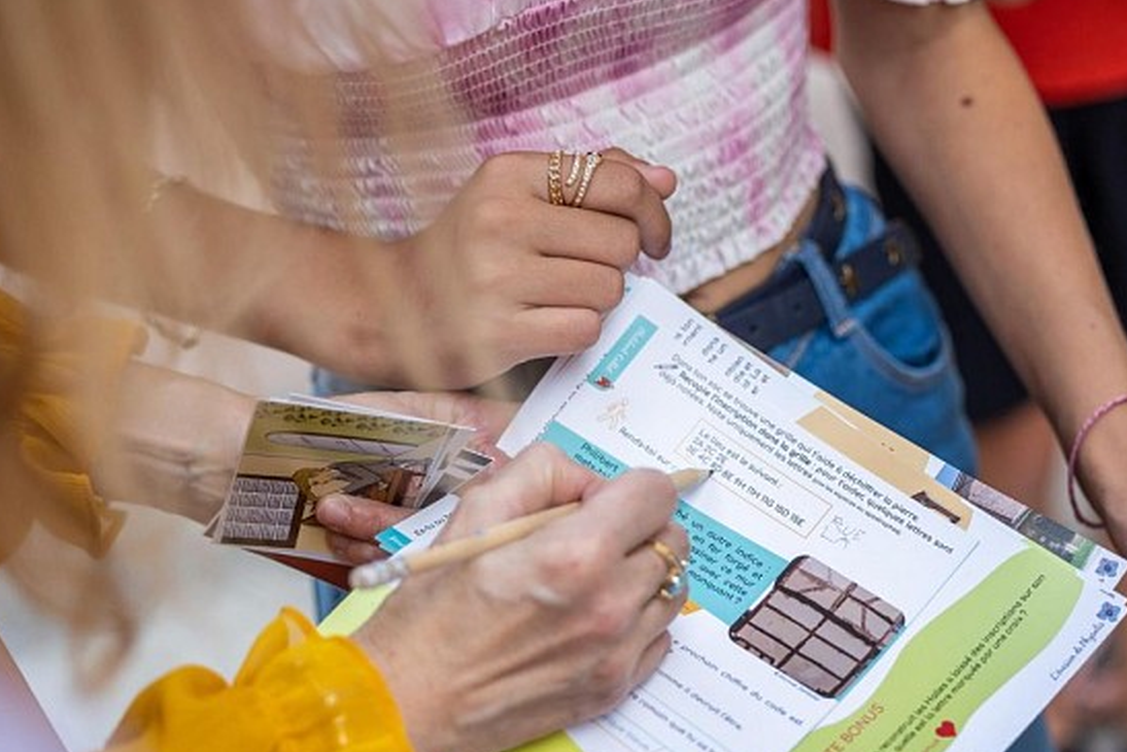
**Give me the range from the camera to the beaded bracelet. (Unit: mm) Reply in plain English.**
The depth is 1121 millimetres.

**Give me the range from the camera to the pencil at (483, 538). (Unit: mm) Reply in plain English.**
The depth is 956 millimetres.

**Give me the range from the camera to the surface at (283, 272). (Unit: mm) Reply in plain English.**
The depth is 1074 millimetres.

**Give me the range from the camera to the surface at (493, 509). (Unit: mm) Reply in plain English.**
The depth is 969 millimetres.

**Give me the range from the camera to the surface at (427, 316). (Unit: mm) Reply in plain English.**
The depth is 1050 millimetres.

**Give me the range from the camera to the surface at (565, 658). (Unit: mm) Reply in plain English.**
The depth is 959 millimetres.

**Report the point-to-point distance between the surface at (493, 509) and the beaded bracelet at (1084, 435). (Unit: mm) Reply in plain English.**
Approximately 287 millimetres.

